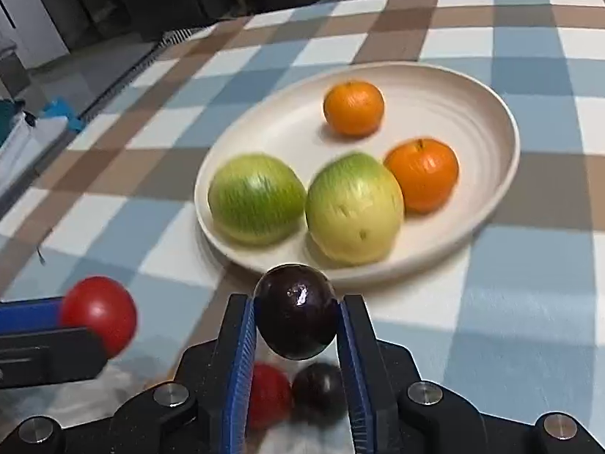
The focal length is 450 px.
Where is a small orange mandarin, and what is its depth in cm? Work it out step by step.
Position in the image: (425, 166)
Endpoints: (410, 140), (442, 205)
Apparent span = √((442 − 410)² + (205 − 140)²) = 72 px
Actual span ≈ 3.7 cm
Distance from the camera = focal length × actual span / apparent span = 450 × 3.7 / 72 = 23.1 cm
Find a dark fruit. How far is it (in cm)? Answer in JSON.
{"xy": [295, 302], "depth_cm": 11.5}
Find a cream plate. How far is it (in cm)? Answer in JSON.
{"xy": [449, 107], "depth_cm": 29.0}
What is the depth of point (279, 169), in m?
0.238
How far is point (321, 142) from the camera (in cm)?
31.4
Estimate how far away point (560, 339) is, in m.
0.163
